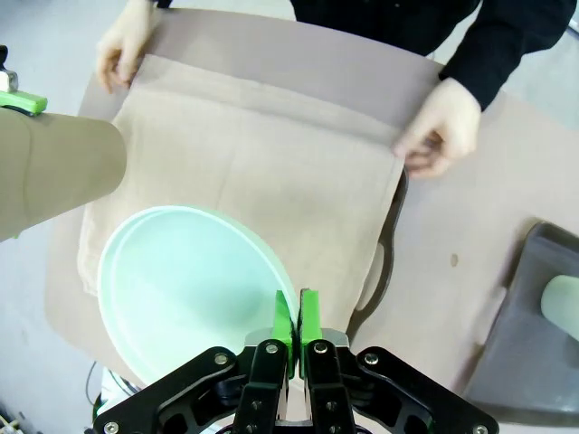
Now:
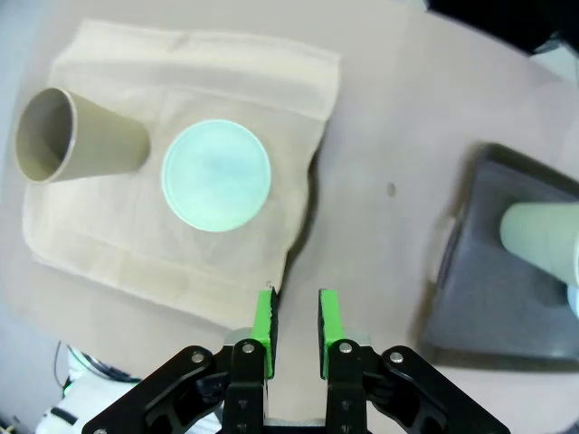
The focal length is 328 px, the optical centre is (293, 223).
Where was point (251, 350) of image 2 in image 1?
on the gripper
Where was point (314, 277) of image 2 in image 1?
[375, 335]
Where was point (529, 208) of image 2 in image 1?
[570, 283]
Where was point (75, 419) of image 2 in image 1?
out of view
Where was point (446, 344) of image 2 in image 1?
[483, 399]
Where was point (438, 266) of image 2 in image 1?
[485, 330]
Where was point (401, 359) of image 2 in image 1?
on the gripper
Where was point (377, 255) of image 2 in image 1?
[435, 319]
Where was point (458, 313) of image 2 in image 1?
[497, 372]
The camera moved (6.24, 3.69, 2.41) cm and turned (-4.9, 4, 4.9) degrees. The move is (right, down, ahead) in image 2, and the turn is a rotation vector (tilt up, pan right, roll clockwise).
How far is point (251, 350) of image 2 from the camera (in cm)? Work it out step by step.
Match in image 1: it moves with the camera, so can't triangulate
Depth ≈ 10.4 cm
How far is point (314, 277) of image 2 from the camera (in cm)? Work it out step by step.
Match in image 1: (375, 335)
Lens distortion: too large to triangulate
Depth ≈ 38.8 cm
